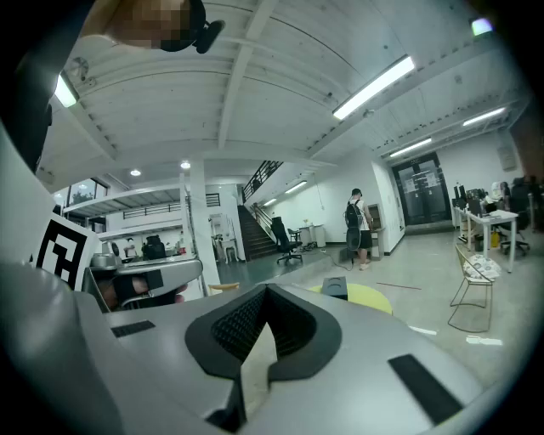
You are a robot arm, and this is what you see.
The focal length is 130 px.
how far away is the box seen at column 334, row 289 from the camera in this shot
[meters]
0.631 m
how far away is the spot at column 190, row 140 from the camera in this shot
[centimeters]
168.5 cm
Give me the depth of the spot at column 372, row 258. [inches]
93.9 in
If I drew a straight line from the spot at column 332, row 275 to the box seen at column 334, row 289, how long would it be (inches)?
77.8 in
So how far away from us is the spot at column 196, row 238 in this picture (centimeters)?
164.1 cm
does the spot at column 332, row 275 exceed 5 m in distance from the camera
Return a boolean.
false
